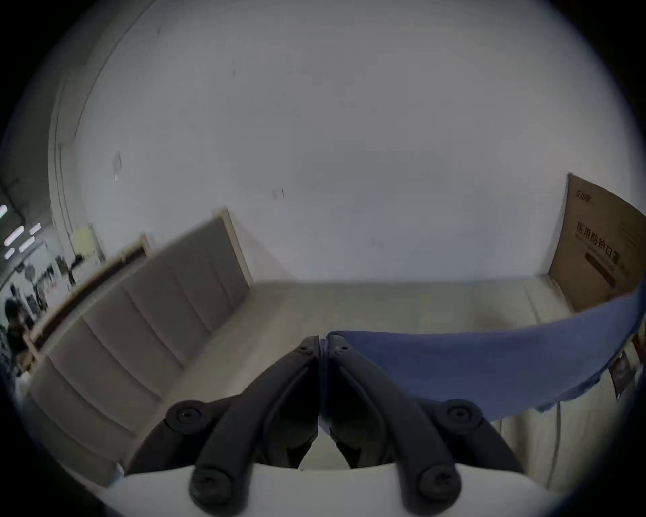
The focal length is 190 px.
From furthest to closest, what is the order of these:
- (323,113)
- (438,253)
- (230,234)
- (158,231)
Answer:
(158,231) → (230,234) → (438,253) → (323,113)

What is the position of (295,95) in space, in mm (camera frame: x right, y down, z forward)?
(-88, -529, 464)

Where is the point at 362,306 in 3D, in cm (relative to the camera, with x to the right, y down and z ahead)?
(12.5, 14.9, 58.7)

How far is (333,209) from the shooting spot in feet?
2.103

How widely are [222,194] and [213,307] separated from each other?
46.2cm

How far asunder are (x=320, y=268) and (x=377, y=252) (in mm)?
237

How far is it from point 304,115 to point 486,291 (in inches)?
34.01

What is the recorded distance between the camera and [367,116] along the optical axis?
46.1 centimetres

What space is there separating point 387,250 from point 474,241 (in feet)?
1.117

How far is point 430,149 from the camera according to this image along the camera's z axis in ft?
1.518

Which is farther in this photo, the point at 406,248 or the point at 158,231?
the point at 158,231

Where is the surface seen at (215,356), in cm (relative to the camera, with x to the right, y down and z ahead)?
(-32.2, 28.9, 46.4)

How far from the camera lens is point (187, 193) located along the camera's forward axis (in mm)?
743

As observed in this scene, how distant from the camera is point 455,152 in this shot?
44.2cm

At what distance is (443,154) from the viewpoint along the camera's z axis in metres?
0.456

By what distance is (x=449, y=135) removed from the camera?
1.382 ft

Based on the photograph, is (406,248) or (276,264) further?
(276,264)

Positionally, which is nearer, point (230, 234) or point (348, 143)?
point (348, 143)

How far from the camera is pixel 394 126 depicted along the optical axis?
0.457 metres

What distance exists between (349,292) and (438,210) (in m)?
0.416

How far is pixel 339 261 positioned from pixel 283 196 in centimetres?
32.7

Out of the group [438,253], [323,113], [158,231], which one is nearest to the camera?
[323,113]

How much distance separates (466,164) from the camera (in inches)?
17.57
